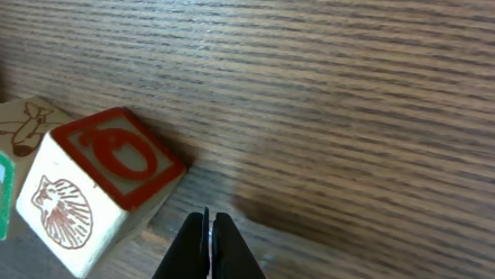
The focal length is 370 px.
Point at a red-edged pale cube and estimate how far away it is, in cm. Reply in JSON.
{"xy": [104, 174], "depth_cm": 8.9}
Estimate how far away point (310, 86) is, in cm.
8.8
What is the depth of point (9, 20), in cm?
13.1
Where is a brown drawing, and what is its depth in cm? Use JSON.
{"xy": [60, 199], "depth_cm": 9.2}
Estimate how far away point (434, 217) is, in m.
0.081
